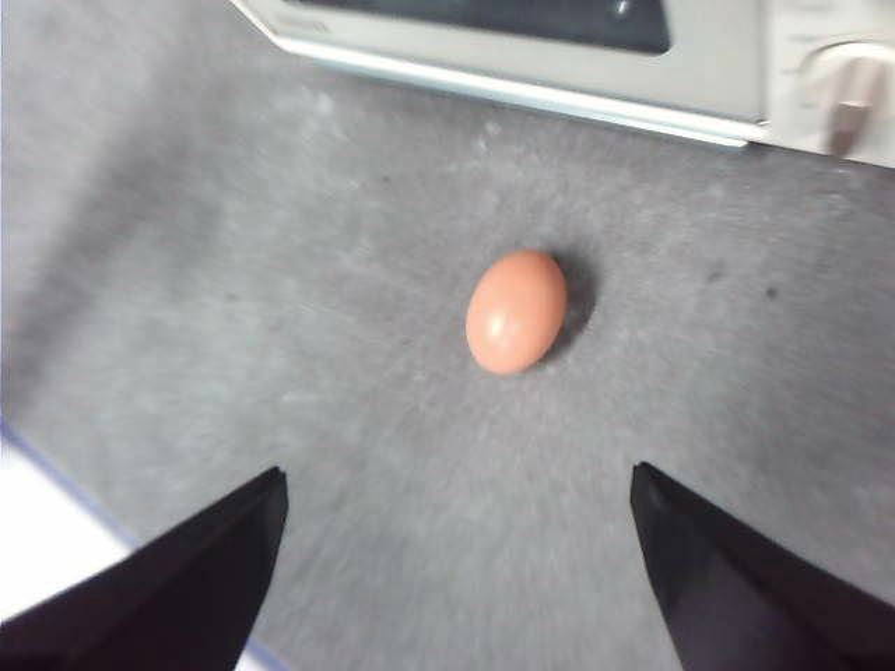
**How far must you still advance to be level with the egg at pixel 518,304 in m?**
0.160 m

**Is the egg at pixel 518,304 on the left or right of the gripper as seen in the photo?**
right

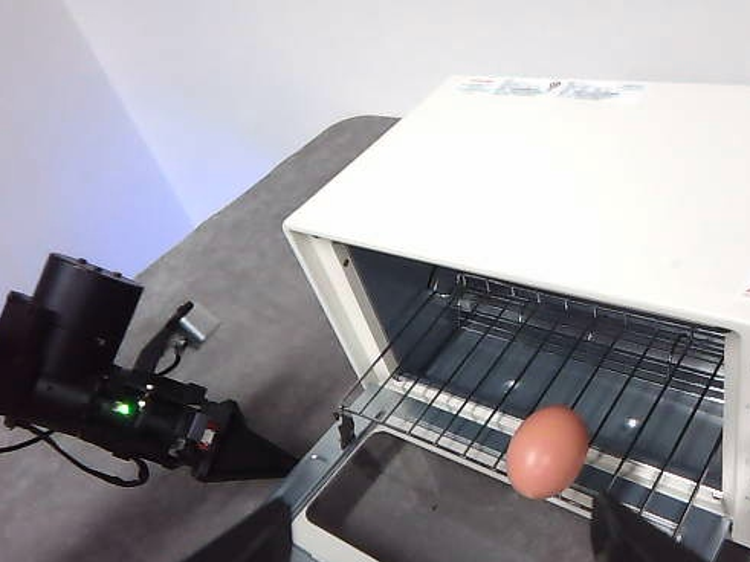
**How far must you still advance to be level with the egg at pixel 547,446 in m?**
0.247 m

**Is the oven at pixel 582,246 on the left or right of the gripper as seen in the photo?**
right

